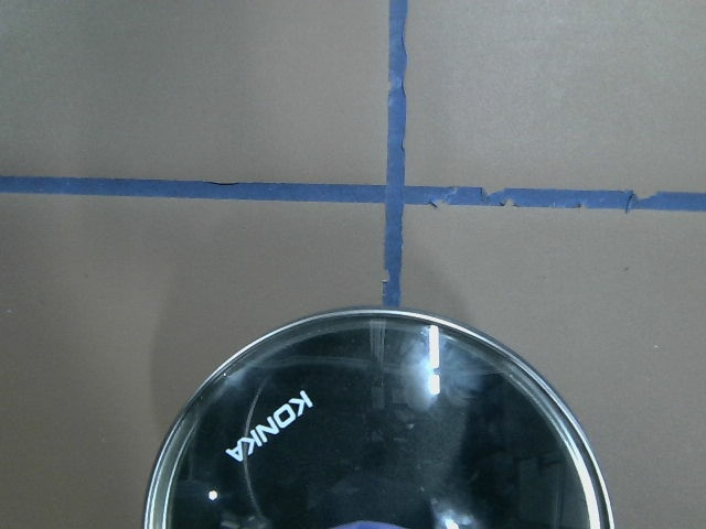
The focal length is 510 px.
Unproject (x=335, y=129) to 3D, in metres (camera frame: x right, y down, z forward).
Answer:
(-0.010, -0.077, 0.285)

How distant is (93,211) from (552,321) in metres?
0.265

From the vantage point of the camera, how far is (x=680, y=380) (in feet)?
0.896

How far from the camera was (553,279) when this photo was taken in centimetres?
27.7

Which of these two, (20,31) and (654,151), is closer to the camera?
(654,151)

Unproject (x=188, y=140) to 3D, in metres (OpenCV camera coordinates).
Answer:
(-0.094, -0.072, 0.291)

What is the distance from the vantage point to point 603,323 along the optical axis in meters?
0.276

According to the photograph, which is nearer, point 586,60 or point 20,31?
point 586,60

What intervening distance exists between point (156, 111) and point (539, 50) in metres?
0.216

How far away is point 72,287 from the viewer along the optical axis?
295 millimetres

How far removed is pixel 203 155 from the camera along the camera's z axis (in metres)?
0.290

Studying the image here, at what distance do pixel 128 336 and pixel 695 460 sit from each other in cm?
31.8

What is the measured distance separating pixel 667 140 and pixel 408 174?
139 mm

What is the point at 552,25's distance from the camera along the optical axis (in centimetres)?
27.8

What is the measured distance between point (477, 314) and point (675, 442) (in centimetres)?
12.5

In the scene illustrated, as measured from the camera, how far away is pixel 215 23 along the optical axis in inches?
11.44

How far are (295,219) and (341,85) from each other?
7.9 cm

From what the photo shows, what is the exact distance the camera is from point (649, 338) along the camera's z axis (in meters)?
0.274

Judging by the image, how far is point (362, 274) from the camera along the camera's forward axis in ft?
0.930

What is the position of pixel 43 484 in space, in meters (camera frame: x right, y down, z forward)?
(-0.179, 0.125, 0.295)
